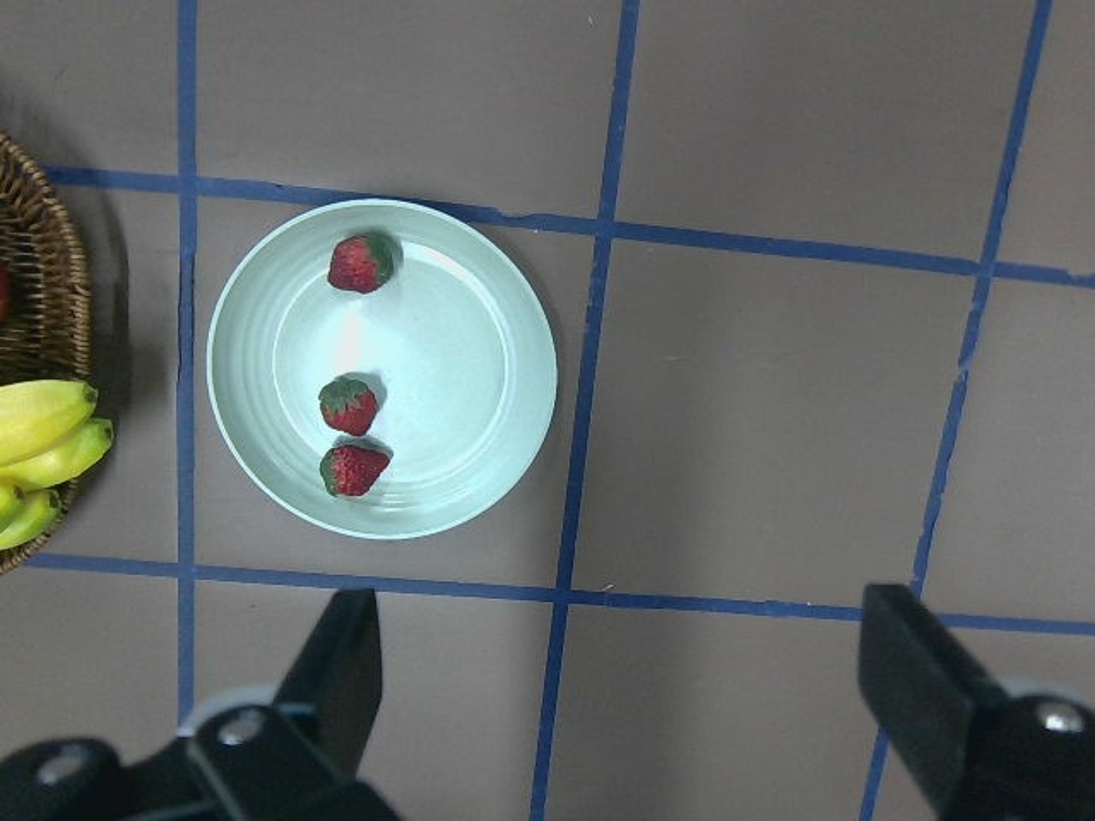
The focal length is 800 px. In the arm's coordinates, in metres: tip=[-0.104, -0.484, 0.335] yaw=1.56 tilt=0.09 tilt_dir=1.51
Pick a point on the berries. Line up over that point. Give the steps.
Berries: pixel (349, 404)
Going straight down, the gripper lands at: (543, 362)
Offset right in the picture ≈ -0.112 m
Offset up in the picture ≈ -0.020 m
Picture right, in the arm's axes = (cos(yaw), sin(yaw)) = (cos(1.56), sin(1.56)) = (0.011, 1.000)
Picture up, in the arm's axes = (-sin(yaw), cos(yaw)) = (-1.000, 0.011)
Move = offset right * picture right + offset up * picture up = -0.112 * (0.011, 1.000) + (-0.020) * (-1.000, 0.011) = (0.019, -0.112) m
Target = tip + move = (-0.104, -0.484) + (0.019, -0.112) = (-0.085, -0.596) m
Length of the move = sqrt(0.019^2 + (-0.112)^2) = 0.114 m
Lined up before moving (within 0.02 m)? 0.114 >= 0.02, so no
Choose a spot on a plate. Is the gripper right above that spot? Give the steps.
Plate: pixel (464, 368)
Going straight down, the gripper lands at: (543, 362)
Offset right in the picture ≈ -0.046 m
Offset up in the picture ≈ -0.004 m
Picture right, in the arm's axes = (cos(yaw), sin(yaw)) = (cos(1.56), sin(1.56)) = (0.011, 1.000)
Picture up, in the arm's axes = (-sin(yaw), cos(yaw)) = (-1.000, 0.011)
Move = offset right * picture right + offset up * picture up = -0.046 * (0.011, 1.000) + (-0.004) * (-1.000, 0.011) = (0.003, -0.046) m
Target = tip + move = (-0.104, -0.484) + (0.003, -0.046) = (-0.101, -0.530) m
Length of the move = sqrt(0.003^2 + (-0.046)^2) = 0.046 m
Lined up (within 0.02 m)? 0.046 >= 0.02, so no
